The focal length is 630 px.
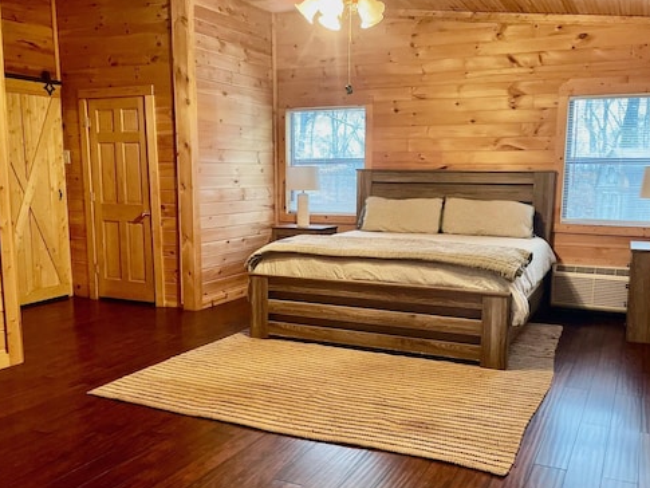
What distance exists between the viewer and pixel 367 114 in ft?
20.5

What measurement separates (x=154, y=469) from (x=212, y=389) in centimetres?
92

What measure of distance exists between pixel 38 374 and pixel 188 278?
6.26ft

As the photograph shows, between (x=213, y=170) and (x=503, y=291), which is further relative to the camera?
(x=213, y=170)

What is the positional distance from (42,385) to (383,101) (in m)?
3.98

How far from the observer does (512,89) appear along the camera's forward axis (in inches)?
220

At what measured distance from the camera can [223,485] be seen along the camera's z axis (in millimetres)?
2440

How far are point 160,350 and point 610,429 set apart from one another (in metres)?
2.82

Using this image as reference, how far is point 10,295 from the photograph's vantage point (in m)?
3.93

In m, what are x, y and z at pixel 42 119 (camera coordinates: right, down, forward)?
(-2.56, -1.12, 5.89)

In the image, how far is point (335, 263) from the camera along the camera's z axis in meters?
4.30

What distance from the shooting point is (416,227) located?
5.63 m

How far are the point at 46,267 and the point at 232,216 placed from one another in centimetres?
179

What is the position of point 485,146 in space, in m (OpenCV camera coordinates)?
(1.46, -0.88, 5.74)

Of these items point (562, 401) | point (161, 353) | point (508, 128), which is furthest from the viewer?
point (508, 128)

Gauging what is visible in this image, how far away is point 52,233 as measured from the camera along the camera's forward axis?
606 cm

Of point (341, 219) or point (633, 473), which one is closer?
point (633, 473)

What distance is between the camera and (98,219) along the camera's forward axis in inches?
236

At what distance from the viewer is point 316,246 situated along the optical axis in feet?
14.4

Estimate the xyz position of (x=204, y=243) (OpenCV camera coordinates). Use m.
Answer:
(-1.07, 0.00, 5.66)

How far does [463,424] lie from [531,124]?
134 inches

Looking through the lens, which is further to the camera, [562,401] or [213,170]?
[213,170]

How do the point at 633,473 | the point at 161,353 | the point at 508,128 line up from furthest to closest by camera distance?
the point at 508,128, the point at 161,353, the point at 633,473
